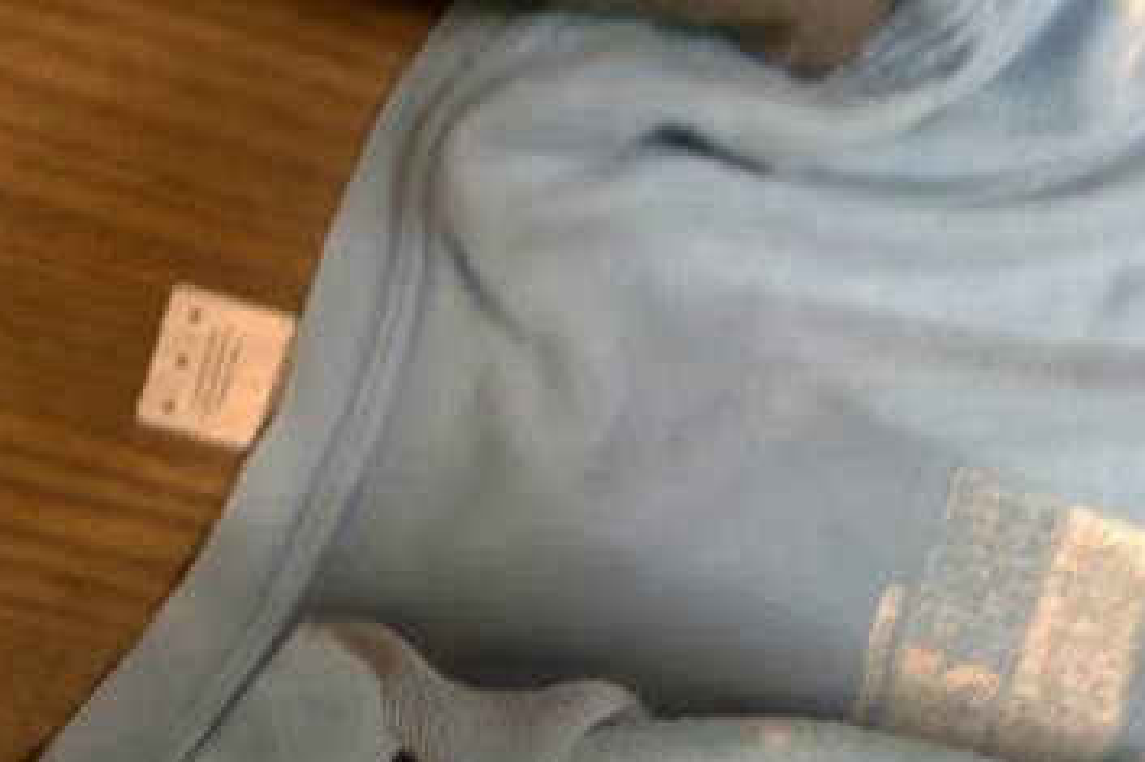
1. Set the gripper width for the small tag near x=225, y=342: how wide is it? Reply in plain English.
The small tag near x=225, y=342 has a width of 2.3 cm.
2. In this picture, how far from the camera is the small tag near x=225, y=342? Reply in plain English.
From the lens, the small tag near x=225, y=342 is about 19.8 cm away.
